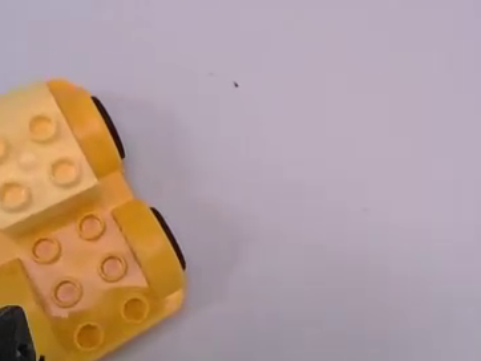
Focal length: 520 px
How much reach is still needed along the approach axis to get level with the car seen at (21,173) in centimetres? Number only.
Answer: 6.8
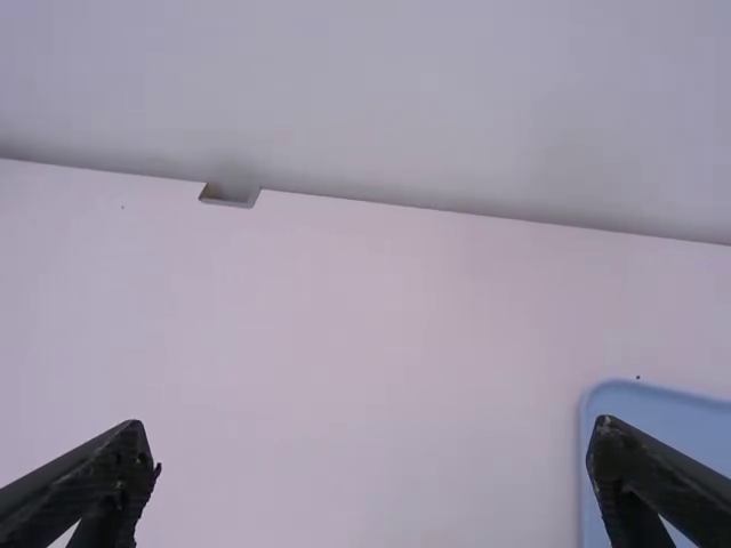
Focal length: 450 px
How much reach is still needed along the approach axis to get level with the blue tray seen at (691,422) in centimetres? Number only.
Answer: 18.7
